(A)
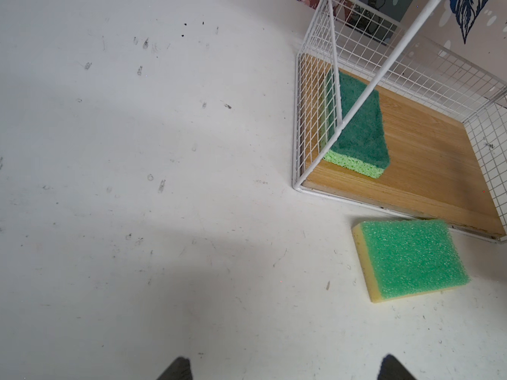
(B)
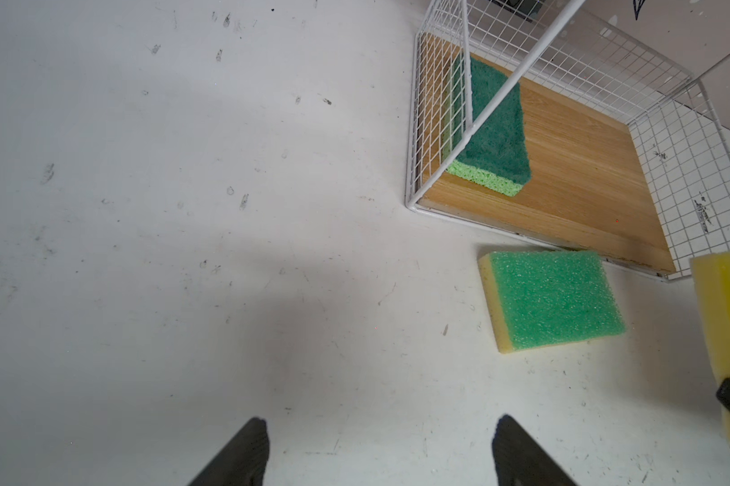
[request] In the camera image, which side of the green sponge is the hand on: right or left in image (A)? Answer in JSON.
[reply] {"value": "left"}
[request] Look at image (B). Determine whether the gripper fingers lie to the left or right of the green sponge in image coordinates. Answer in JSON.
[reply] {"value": "left"}
